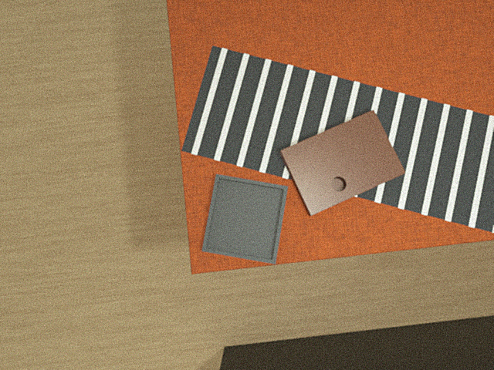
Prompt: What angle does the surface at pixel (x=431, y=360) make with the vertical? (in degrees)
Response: 0 deg

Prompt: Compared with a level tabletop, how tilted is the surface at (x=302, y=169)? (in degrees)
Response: 0 deg

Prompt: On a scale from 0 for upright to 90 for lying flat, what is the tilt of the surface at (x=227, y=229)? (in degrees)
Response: 90 deg

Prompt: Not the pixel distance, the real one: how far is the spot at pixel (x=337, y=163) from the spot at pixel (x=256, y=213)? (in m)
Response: 0.19m

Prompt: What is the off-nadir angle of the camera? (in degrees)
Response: 7 deg

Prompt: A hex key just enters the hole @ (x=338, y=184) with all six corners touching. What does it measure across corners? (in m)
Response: 0.03m

